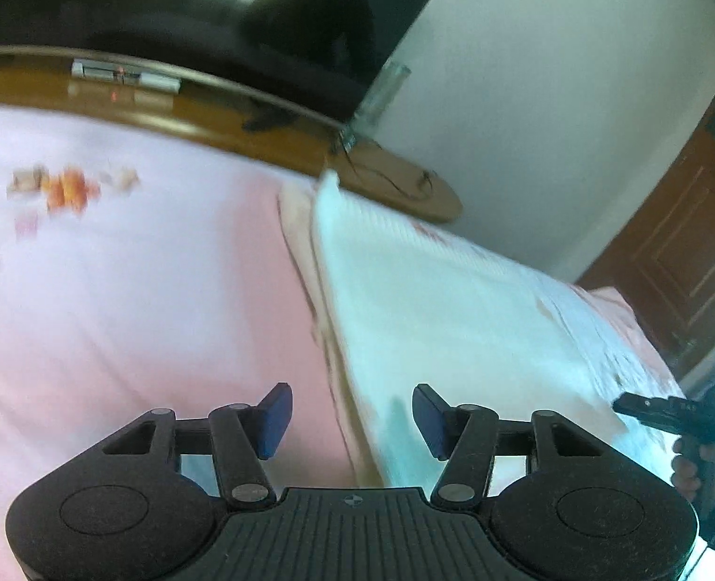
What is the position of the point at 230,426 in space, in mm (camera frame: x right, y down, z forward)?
(-33, 35, 83)

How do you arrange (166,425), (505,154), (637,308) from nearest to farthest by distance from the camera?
(166,425)
(505,154)
(637,308)

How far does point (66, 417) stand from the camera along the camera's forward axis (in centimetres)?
7.8

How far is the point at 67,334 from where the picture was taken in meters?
0.096

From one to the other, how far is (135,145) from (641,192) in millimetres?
2163

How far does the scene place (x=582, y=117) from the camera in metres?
1.138

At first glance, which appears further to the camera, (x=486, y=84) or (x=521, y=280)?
(x=486, y=84)

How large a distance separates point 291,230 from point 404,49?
93.7 centimetres

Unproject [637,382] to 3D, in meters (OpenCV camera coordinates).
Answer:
(0.552, 0.172, 0.520)

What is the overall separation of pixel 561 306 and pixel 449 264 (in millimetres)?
308

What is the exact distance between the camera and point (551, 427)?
0.262 feet

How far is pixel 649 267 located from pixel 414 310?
1.879 m

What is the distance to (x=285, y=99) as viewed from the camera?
2.178 ft

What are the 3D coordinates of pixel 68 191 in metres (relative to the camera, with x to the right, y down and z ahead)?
(-0.160, -0.057, 0.142)

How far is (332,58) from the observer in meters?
0.623

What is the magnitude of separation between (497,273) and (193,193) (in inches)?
14.24

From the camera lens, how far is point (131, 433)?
70 mm

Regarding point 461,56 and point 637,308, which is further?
point 637,308

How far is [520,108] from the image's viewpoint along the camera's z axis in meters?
1.074

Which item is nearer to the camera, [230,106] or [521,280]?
[521,280]

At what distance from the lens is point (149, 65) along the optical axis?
19.93 inches

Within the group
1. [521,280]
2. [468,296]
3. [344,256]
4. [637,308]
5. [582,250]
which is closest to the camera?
[344,256]

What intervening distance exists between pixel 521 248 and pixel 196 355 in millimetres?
1709
